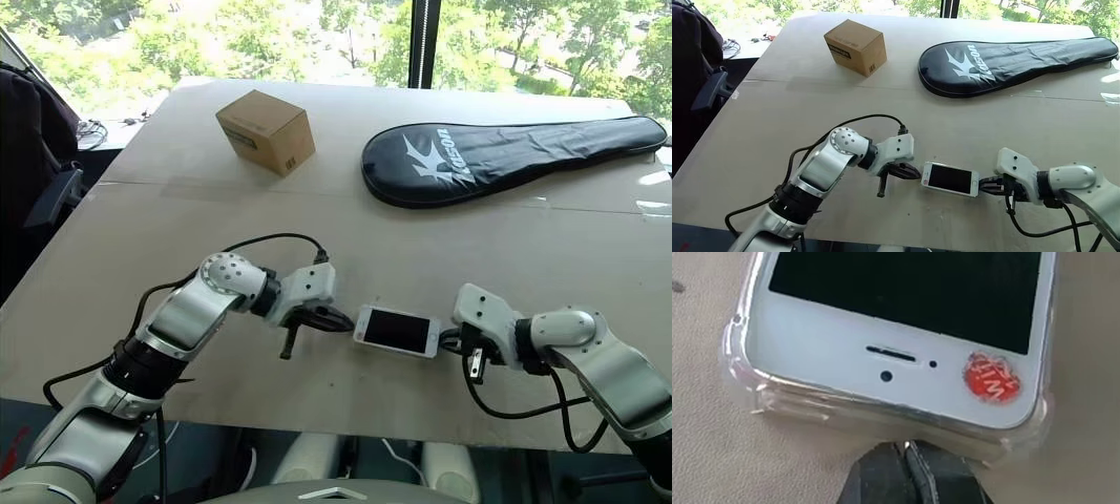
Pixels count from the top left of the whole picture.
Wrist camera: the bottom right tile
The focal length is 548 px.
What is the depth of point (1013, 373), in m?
0.103
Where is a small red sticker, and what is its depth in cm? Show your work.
Location: (993, 379)
Edge pixels: (966, 366), (1018, 392)
Size in the image = √((1018 − 966)² + (392 − 366)²) = 58 px
Physical size ≈ 1.1 cm
Depth = focal length × physical size / size in the image = 548 × 1.1 / 58 = 10.4 cm
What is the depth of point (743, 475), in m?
0.097
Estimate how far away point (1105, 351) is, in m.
0.119
